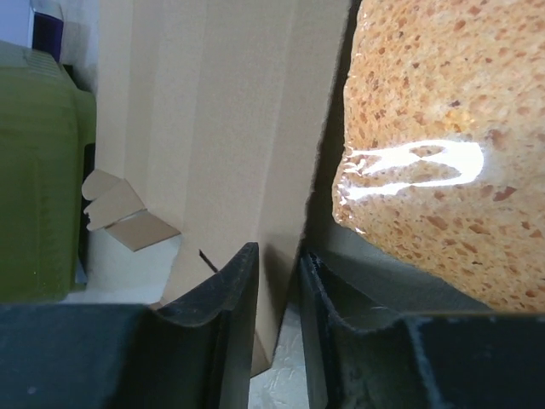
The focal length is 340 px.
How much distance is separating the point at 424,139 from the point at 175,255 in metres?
0.219

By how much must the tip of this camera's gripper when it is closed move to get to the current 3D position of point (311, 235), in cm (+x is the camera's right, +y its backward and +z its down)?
(1.6, -0.2, -0.6)

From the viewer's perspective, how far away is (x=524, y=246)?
6.4 centimetres

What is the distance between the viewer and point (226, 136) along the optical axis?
193 millimetres

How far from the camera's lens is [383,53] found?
0.276ft

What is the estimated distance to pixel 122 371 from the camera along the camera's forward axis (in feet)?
0.102

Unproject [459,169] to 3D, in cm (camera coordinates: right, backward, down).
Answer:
(3.9, -7.2, -0.9)

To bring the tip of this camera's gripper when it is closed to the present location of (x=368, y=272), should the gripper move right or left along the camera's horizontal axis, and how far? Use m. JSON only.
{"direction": "right", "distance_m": 0.036}

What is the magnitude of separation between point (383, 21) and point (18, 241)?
484 mm

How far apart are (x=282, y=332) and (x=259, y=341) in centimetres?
1.3

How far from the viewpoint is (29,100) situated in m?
0.359

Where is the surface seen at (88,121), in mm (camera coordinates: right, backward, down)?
(-231, -401, -107)

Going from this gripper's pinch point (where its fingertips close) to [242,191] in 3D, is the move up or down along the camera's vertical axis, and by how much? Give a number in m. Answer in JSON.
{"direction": "up", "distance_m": 0.028}

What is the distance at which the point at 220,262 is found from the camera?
206 millimetres

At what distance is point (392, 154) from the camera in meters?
0.084

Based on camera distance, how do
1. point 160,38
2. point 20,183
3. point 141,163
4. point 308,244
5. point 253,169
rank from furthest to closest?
point 20,183 > point 141,163 > point 160,38 > point 253,169 > point 308,244

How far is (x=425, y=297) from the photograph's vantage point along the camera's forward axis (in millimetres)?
113

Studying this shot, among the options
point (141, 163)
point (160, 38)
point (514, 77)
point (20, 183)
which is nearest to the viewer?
point (514, 77)

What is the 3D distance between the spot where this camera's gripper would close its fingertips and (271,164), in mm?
43

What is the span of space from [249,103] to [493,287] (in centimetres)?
14.2

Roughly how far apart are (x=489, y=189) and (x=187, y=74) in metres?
0.207

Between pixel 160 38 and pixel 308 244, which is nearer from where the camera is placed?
pixel 308 244

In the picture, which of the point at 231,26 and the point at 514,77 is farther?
the point at 231,26

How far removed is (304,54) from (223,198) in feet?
0.310

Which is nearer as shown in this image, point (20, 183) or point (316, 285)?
point (316, 285)

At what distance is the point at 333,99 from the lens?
0.136 m

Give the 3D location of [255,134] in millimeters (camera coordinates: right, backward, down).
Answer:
(-12, -173, -39)
